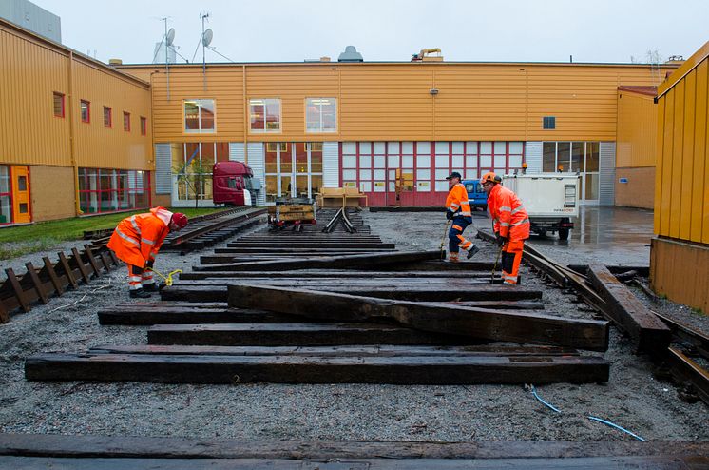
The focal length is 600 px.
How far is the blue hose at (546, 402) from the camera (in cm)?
449.6
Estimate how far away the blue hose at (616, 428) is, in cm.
413.7
